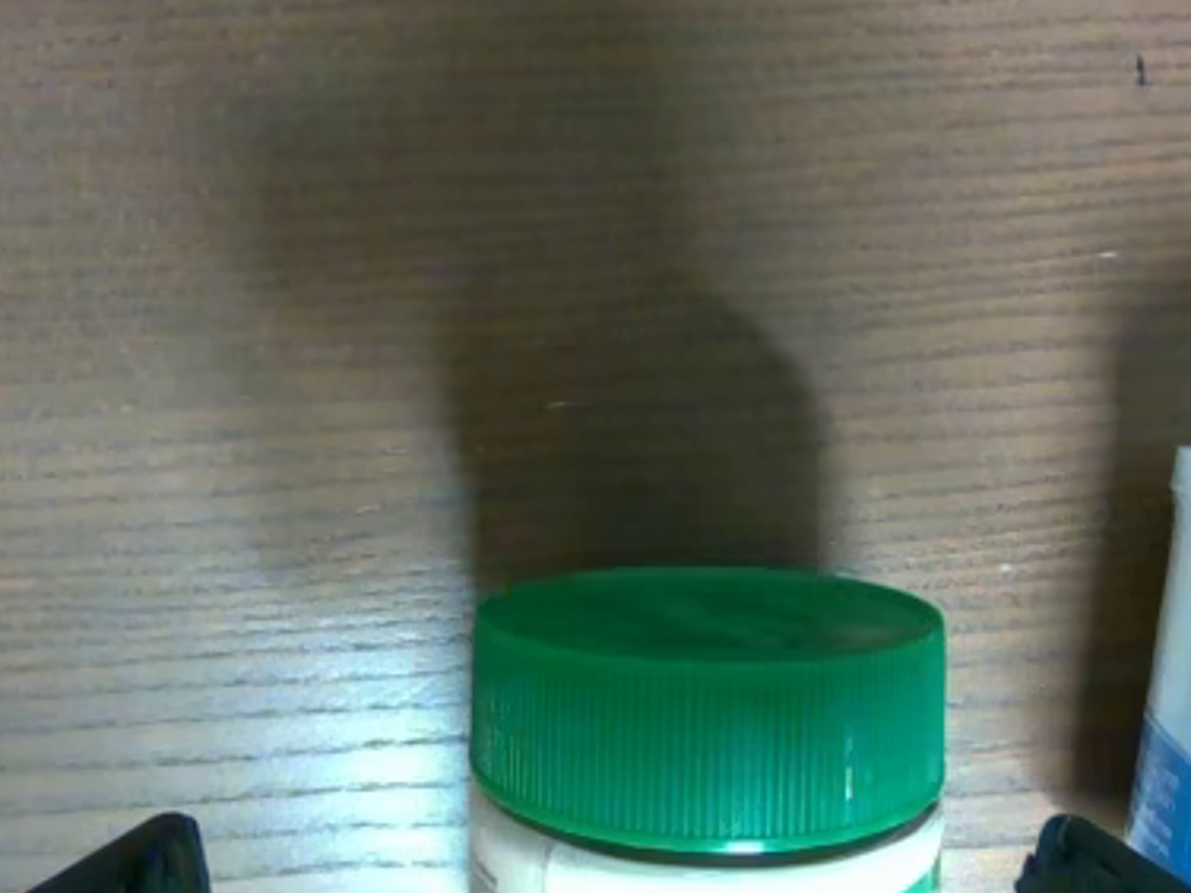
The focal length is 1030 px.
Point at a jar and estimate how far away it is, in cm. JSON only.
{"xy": [711, 701], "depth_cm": 11.9}
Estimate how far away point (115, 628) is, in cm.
17.1
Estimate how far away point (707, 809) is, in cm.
11.8
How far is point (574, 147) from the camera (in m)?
0.170
